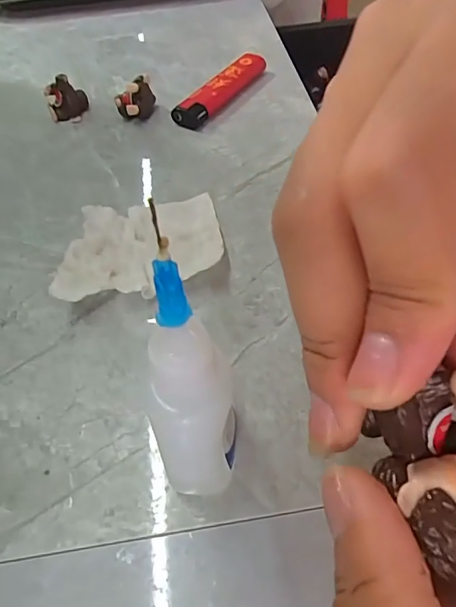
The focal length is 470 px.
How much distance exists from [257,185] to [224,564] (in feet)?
0.562

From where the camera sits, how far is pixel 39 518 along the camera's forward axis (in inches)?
5.68

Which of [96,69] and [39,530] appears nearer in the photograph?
[39,530]

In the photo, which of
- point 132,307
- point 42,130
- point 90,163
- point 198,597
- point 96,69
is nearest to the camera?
point 198,597

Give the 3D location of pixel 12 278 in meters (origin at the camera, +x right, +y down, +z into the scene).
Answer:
(-0.096, -0.011, 0.208)

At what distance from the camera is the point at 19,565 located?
0.137 metres

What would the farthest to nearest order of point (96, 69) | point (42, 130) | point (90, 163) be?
point (96, 69), point (42, 130), point (90, 163)

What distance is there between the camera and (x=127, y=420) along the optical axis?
0.533 ft

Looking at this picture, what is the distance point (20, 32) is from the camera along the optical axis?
375mm

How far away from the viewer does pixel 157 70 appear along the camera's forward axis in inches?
12.78

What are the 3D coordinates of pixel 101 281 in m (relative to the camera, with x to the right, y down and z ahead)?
(-0.053, -0.009, 0.195)

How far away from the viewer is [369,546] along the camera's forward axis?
7.7 cm

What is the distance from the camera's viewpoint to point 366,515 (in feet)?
0.268

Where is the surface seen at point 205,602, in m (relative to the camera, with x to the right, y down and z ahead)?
(-0.006, 0.083, 0.128)

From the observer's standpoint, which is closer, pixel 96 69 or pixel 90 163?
pixel 90 163

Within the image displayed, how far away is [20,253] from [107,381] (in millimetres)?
86

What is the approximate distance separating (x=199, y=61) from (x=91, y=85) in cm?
7.6

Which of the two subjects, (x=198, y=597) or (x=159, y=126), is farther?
(x=159, y=126)

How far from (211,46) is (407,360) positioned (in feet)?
1.075

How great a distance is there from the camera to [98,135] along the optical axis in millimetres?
275

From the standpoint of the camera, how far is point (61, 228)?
0.744 ft

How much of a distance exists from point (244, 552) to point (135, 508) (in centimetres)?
3.5

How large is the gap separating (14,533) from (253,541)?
0.073m
